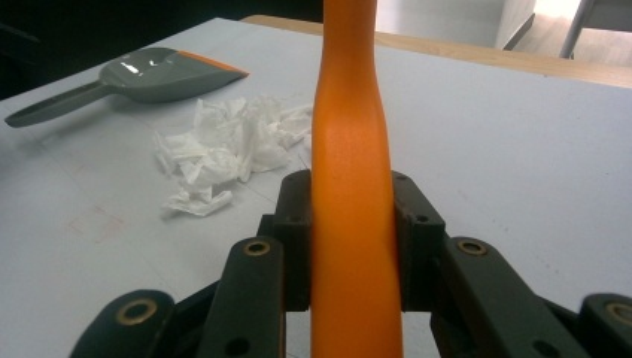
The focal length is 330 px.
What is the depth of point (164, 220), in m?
0.253
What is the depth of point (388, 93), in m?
0.360
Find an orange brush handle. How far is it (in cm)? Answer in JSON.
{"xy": [356, 316], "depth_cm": 7.4}
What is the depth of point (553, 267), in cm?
18.8
